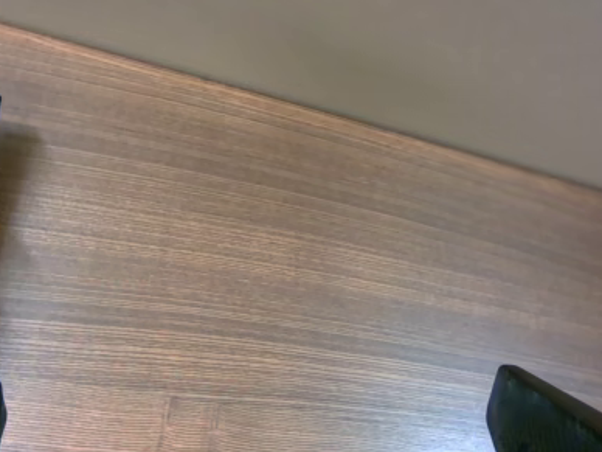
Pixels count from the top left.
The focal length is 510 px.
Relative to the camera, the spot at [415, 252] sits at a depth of 0.49 m.
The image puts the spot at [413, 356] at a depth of 0.45 m.
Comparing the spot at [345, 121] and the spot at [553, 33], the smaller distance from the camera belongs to the spot at [553, 33].
